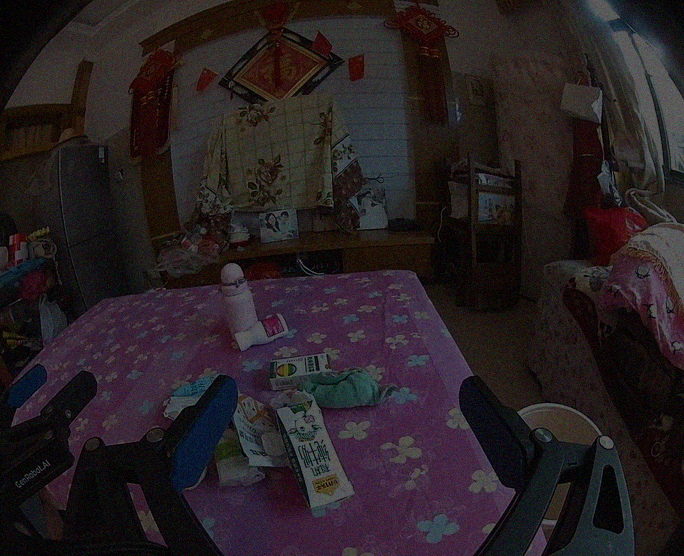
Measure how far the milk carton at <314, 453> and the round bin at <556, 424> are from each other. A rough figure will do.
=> 49 cm.
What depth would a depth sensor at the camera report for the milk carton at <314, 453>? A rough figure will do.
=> 24 cm.
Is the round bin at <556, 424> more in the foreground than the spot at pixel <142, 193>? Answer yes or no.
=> Yes.
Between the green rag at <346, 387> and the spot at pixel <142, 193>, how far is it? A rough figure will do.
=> 223 cm.
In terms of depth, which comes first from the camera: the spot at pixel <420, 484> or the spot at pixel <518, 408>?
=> The spot at pixel <420, 484>.
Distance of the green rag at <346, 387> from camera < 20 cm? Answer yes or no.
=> No.
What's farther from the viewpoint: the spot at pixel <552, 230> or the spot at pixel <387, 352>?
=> The spot at pixel <552, 230>.
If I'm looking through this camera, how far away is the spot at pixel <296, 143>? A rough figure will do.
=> 138 cm.
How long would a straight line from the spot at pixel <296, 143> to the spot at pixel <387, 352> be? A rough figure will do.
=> 146 cm.
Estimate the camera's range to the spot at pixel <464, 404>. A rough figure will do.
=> 10 cm.
